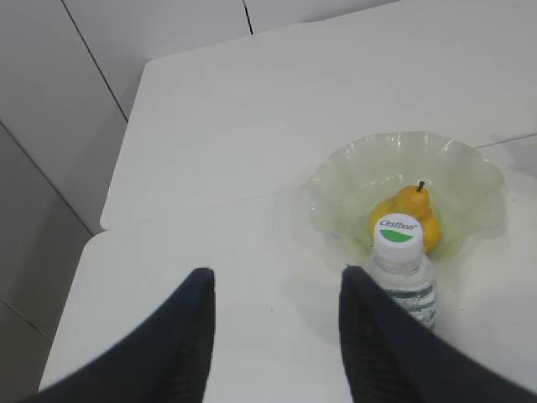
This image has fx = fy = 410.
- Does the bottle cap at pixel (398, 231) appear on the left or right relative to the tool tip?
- From what I can see, right.
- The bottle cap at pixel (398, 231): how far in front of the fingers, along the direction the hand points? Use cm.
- About 15.4 centimeters.
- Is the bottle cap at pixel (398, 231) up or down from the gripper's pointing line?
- Move the gripper down.
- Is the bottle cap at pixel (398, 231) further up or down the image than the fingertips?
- In the image, the bottle cap at pixel (398, 231) appears further up.
